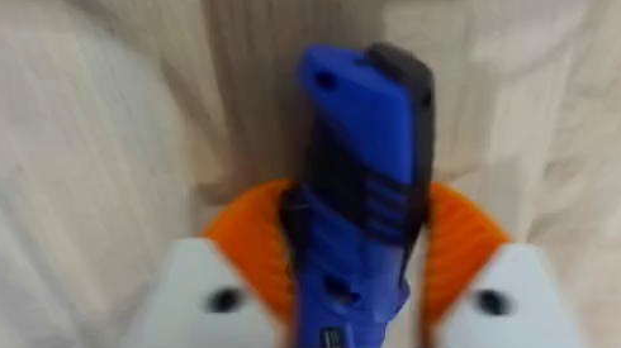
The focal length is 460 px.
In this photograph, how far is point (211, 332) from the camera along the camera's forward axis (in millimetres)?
116

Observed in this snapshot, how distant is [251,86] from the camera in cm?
17.2

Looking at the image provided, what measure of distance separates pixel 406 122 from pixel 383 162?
0.056 feet

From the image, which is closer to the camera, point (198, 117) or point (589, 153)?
point (198, 117)

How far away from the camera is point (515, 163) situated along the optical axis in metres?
0.204

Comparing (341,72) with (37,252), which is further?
(37,252)

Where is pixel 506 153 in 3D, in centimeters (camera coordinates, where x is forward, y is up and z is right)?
(20.0, 0.9, 8.7)

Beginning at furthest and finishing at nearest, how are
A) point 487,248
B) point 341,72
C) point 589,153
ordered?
1. point 589,153
2. point 341,72
3. point 487,248

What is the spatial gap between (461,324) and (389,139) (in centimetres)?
7.0

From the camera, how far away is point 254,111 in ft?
0.582

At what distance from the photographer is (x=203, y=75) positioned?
0.551 feet

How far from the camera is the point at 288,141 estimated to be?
18.6cm

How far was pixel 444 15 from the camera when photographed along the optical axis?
16.4 centimetres

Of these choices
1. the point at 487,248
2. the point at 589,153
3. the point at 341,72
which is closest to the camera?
the point at 487,248

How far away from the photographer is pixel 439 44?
17.0 cm

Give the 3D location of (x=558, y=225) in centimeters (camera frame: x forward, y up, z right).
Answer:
(22.9, -2.7, 12.7)

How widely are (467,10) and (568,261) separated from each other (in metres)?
0.159

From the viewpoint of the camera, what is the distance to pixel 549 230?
23.0 cm

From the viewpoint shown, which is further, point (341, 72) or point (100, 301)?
point (100, 301)

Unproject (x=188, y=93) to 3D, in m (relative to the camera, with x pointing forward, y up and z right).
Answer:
(0.171, 0.029, -0.044)

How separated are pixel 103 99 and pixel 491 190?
0.544 ft

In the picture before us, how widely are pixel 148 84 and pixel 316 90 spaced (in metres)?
0.059

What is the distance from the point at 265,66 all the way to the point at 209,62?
19mm
